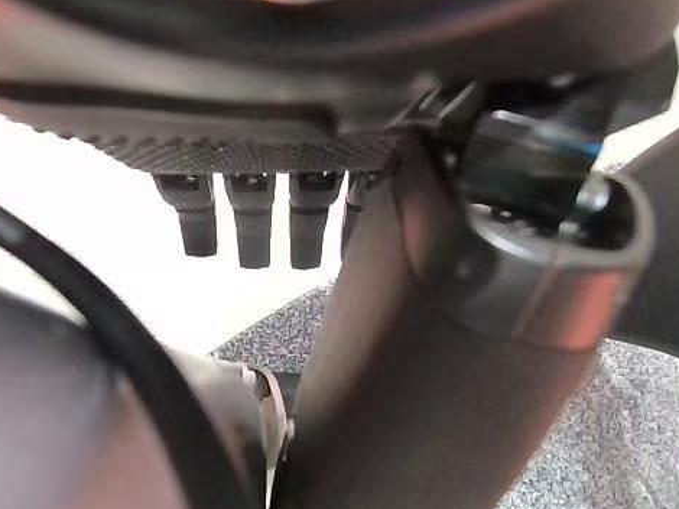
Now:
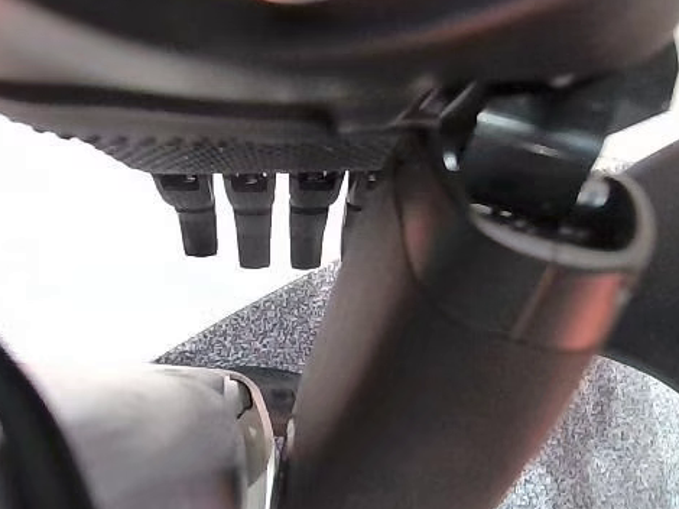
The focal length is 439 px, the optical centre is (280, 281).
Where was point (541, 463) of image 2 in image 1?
[576, 460]
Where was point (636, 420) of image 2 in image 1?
[672, 412]
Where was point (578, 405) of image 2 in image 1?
[611, 400]
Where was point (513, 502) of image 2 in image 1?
[550, 501]
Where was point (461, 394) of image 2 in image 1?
on the gripper
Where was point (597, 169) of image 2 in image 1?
on the gripper
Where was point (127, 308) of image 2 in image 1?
[157, 321]
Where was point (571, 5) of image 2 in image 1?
on the gripper
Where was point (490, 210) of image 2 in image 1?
on the gripper
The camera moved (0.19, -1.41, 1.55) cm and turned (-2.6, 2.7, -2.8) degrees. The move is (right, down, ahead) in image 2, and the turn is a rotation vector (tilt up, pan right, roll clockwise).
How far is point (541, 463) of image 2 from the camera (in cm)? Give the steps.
Match in image 1: (576, 460)
Lens distortion: small
Without the rotation = (576, 460) rotated by (2.6, -2.7, 2.8) degrees = (534, 445)
Parallax in y = 445 - 463 = -18 px
Pixels from centre = 445 - 281 = 164 px
Depth = (focal length * move down - pixels from centre * move ahead) / parallax = (439 * (-1.41) - 164 * 1.55) / (-18) = (-618.99 - 254.2) / (-18) = -873.19 / (-18) = 48.5 cm
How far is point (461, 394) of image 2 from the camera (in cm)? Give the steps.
Match in image 1: it moves with the camera, so can't triangulate
Depth ≈ 6.7 cm
